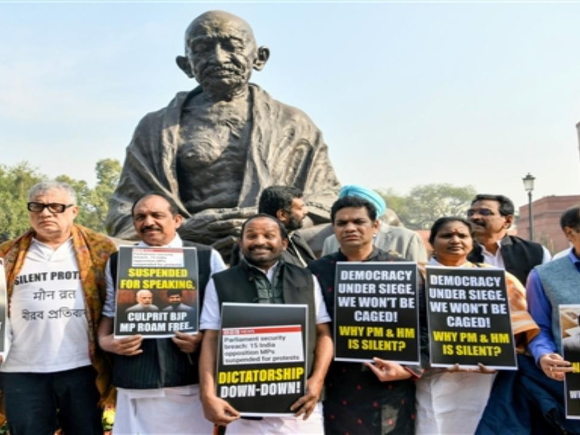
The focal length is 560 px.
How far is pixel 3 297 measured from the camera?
8.80 ft

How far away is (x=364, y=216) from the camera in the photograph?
9.50ft

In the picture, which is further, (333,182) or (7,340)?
(333,182)

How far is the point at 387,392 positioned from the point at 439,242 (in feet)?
2.74

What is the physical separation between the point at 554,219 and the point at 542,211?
911mm

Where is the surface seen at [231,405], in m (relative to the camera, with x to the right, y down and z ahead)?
(-0.26, 0.85, 2.51)

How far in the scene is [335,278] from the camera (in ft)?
9.51

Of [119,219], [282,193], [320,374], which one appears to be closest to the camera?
[320,374]

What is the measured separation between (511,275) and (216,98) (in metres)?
3.55

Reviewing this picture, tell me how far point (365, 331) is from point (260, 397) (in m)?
0.62

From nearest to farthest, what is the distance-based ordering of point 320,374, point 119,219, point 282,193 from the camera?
point 320,374 → point 282,193 → point 119,219

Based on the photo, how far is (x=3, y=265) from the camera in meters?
2.76

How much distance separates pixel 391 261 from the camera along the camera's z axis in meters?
2.94

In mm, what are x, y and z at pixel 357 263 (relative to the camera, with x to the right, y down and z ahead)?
(343, 236, 2844)

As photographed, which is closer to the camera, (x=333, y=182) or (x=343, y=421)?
(x=343, y=421)

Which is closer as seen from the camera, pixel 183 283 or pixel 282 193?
pixel 183 283

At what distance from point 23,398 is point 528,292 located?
2.64 metres

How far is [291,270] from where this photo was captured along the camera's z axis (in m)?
2.80

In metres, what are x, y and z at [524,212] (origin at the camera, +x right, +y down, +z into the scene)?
(14.52, -0.28, 34.86)

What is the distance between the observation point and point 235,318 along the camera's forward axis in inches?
101

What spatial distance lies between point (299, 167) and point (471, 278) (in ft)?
9.81

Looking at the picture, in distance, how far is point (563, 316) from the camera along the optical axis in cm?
265

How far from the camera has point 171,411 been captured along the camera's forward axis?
2.78 metres
